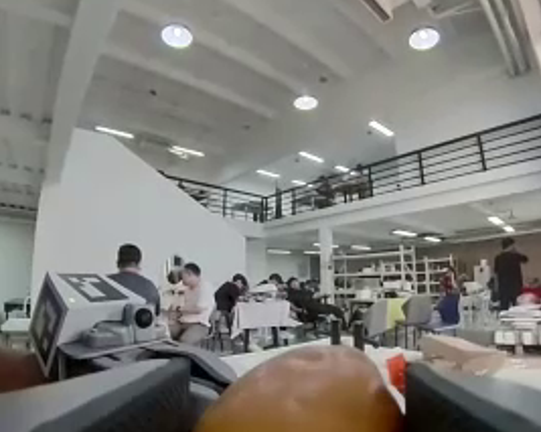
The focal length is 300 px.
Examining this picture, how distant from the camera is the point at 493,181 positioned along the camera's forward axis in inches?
118.71

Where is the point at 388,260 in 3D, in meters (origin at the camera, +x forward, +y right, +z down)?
(4.801, 1.935, 0.743)

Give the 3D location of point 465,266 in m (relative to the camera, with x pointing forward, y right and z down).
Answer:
(4.481, 3.213, 0.854)

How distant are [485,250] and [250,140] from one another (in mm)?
4429

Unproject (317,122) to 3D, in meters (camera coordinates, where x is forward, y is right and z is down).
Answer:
(4.415, 0.690, -1.398)

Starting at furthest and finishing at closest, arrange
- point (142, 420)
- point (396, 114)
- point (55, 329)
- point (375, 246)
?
1. point (375, 246)
2. point (396, 114)
3. point (55, 329)
4. point (142, 420)

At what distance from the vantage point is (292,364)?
8.7 centimetres

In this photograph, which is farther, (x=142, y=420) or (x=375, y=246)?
(x=375, y=246)

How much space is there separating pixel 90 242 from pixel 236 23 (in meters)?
2.819

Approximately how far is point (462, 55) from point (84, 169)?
4646 millimetres

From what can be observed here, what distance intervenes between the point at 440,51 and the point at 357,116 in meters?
1.397

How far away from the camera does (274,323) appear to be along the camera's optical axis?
11.546 feet

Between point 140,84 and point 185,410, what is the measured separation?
14.595 ft

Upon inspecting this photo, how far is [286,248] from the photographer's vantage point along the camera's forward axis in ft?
17.669

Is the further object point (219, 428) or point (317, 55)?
point (317, 55)

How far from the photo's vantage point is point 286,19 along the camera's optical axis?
2930 mm

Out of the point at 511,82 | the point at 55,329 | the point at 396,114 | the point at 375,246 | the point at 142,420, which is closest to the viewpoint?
the point at 142,420

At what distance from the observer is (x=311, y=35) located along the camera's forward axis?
3.154 m

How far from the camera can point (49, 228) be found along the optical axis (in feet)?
9.011

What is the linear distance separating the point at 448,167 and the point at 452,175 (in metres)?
0.114

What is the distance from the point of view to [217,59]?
347.3 centimetres

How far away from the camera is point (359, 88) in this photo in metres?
3.962

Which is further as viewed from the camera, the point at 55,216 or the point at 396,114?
the point at 396,114
